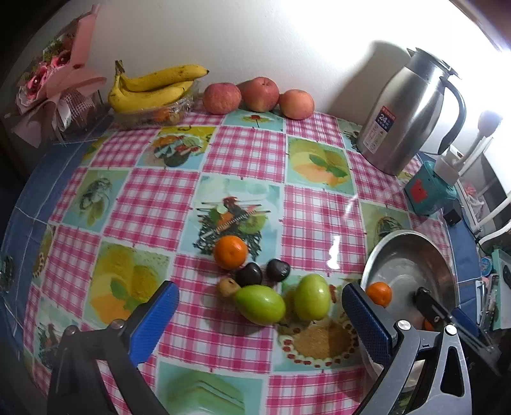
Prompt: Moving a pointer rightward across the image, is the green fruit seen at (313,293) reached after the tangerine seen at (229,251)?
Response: yes

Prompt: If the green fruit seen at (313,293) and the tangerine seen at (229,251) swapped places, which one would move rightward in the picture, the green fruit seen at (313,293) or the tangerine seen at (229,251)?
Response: the tangerine

